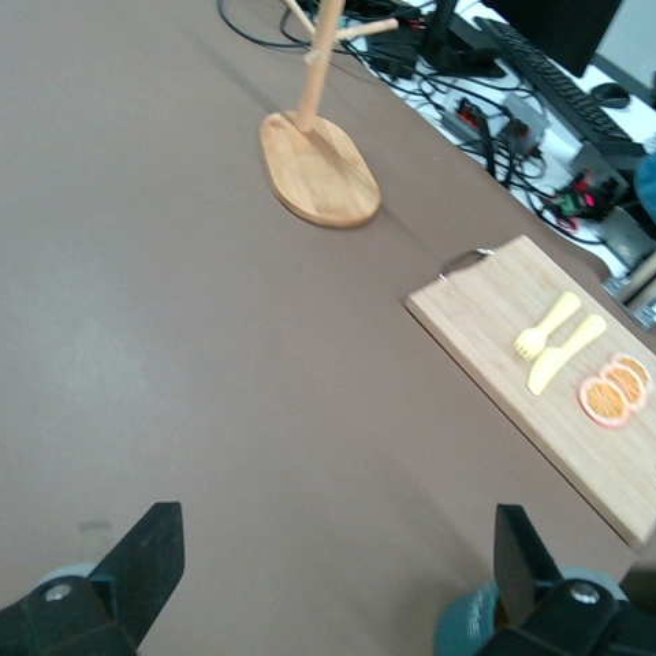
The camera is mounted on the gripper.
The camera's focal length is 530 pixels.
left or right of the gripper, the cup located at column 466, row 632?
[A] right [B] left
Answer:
A
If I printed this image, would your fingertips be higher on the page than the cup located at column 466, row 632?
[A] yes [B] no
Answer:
A
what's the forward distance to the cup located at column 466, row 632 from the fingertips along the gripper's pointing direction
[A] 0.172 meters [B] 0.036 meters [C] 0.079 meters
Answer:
A
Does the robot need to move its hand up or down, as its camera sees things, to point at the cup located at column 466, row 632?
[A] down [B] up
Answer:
A
